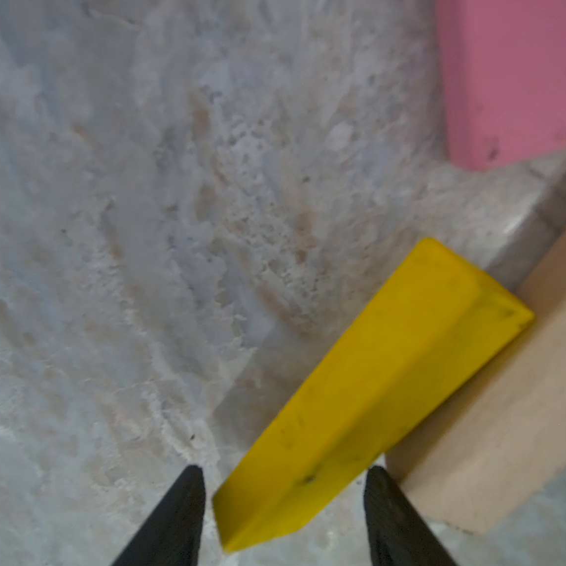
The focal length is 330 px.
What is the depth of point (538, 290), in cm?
7.3
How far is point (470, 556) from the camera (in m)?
0.119
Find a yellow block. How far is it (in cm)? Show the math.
Position in the image: (284, 487)
Endpoints: (318, 365), (392, 446)
Span in pixels = sqrt((392 - 318)^2 + (446 - 365)^2) = 110 px
True span ≈ 2.7 cm
Depth = focal length * true span / span in pixels = 330 * 2.7 / 110 = 8.1 cm
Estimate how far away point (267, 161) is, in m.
0.080
